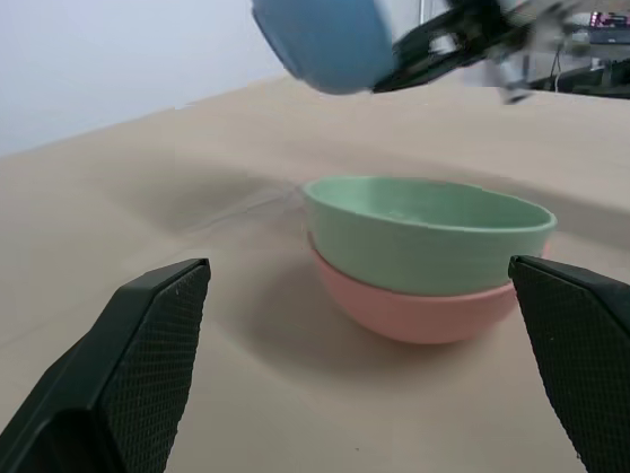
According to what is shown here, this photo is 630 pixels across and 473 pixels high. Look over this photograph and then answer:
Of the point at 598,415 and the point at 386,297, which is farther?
the point at 386,297

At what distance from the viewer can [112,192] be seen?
1.488 ft

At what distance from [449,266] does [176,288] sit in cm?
14.4

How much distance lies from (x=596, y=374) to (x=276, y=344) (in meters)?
0.196

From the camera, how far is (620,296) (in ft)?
0.231

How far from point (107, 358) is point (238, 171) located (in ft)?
1.448

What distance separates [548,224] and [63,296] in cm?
30.5

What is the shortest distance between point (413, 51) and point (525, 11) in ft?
0.245

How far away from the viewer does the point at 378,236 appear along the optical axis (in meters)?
0.203

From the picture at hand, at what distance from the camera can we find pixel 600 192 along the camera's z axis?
0.406 metres

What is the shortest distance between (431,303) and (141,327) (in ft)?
0.530

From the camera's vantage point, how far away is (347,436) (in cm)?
20.2

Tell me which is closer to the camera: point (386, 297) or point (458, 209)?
point (386, 297)

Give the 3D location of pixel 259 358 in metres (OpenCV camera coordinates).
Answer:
(-0.030, 0.066, 0.242)

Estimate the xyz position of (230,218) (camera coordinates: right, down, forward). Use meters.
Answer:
(-0.074, -0.016, 0.394)

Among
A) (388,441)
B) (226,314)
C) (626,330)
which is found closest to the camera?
(626,330)

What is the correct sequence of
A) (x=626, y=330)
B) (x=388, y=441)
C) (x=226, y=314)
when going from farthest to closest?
1. (x=226, y=314)
2. (x=388, y=441)
3. (x=626, y=330)

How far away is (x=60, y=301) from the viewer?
300mm

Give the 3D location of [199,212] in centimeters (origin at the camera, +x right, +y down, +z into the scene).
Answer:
(-10.5, -2.2, 40.6)

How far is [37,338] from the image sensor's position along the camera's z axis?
0.271 meters

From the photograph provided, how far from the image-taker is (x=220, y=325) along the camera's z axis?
26.7 centimetres

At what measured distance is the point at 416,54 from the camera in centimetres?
31.7

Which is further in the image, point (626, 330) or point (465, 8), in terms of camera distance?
point (465, 8)
